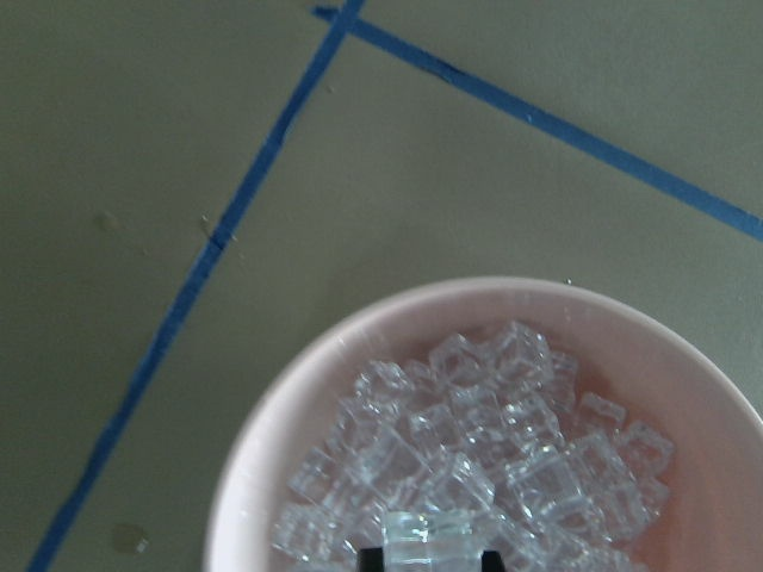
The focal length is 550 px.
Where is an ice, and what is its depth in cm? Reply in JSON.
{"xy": [645, 449], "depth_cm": 23.0}
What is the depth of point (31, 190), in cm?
30.9
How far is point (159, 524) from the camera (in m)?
0.289
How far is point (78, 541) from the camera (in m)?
0.290
